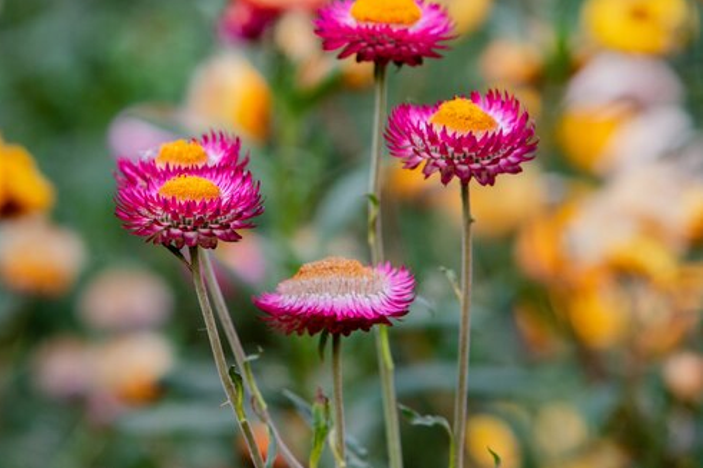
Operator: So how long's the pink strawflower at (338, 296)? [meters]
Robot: 0.045 m
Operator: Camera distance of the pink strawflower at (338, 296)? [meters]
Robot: 0.536 m
